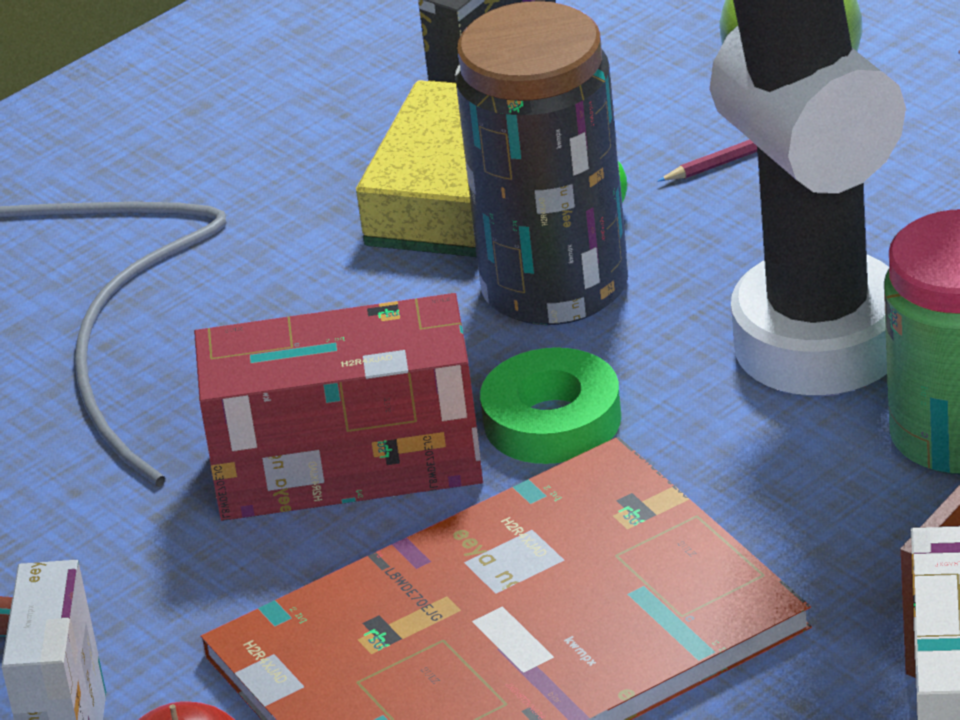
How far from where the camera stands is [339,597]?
1749 mm

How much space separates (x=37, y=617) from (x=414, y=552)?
0.202 metres

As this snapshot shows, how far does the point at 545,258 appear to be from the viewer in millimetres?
1890

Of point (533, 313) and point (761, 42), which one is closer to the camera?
point (761, 42)

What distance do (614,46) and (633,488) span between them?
410 mm

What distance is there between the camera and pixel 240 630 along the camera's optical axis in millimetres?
1737

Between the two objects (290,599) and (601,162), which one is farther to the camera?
(601,162)

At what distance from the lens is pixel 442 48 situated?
206.0cm

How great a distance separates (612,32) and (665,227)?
19.6 cm

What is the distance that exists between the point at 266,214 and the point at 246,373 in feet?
0.822

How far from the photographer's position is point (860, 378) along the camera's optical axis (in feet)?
6.060

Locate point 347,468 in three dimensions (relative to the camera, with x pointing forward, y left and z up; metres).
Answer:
(1.811, 0.064, -0.052)

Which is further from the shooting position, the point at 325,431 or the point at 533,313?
the point at 533,313

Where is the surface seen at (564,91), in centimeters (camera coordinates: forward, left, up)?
(183.7, -4.1, 13.1)

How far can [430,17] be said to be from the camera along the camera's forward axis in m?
2.053

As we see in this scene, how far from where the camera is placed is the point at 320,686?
1.701 metres

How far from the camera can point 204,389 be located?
1784 mm
